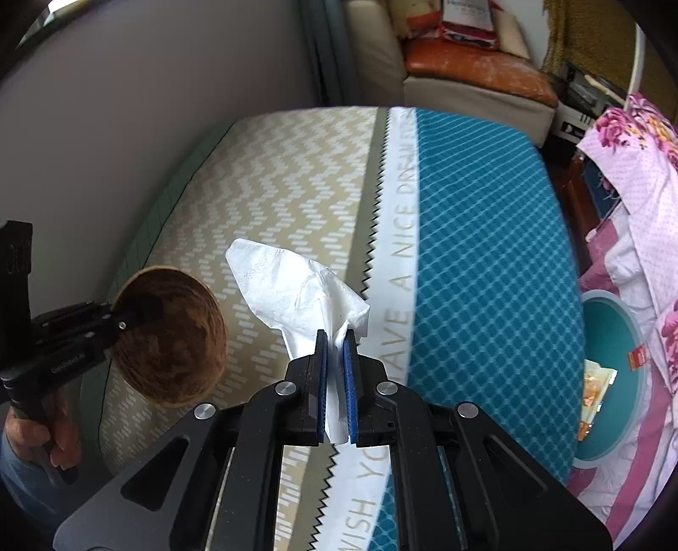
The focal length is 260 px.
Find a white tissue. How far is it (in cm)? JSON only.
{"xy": [290, 291], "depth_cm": 14.3}
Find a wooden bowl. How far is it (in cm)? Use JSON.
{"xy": [173, 358], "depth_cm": 17.2}
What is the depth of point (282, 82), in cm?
68.7
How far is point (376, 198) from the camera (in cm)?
26.4
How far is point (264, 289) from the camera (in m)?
0.148
